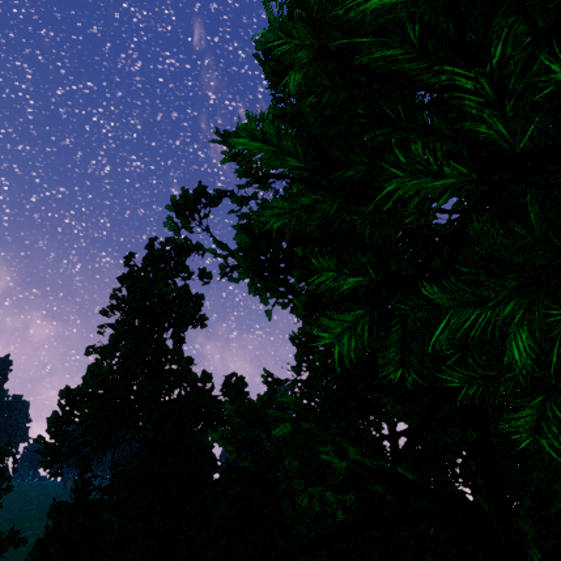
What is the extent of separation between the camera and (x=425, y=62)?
183cm

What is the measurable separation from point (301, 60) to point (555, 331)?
183 cm

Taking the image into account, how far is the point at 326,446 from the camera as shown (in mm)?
5074

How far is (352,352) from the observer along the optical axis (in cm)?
245

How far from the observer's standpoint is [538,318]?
5.01 ft

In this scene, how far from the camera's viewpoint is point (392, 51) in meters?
1.80

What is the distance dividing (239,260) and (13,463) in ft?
239

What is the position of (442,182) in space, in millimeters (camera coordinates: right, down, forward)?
(518, -323, 1435)

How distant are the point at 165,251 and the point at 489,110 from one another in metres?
51.9

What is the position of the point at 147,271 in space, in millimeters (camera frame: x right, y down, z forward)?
(-15853, -1129, 47595)

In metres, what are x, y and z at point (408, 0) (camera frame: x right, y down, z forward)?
(0.48, -1.07, 1.64)

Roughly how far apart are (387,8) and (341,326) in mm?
1557

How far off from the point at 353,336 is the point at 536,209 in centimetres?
118

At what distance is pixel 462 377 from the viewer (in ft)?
7.24

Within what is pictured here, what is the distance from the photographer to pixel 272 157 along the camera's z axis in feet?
7.37

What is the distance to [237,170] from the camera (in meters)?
12.2

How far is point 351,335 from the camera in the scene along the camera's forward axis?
246cm

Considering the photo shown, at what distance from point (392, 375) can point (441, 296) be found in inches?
38.9
